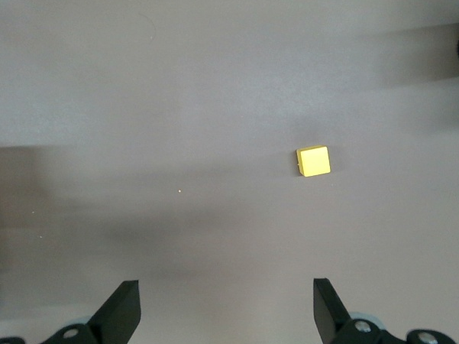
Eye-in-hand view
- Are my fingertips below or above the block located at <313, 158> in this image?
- below
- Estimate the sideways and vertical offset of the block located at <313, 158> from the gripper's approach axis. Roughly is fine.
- 14 centimetres right, 5 centimetres up
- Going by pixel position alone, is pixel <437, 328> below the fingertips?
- yes
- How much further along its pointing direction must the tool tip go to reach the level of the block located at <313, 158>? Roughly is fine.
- 38 centimetres
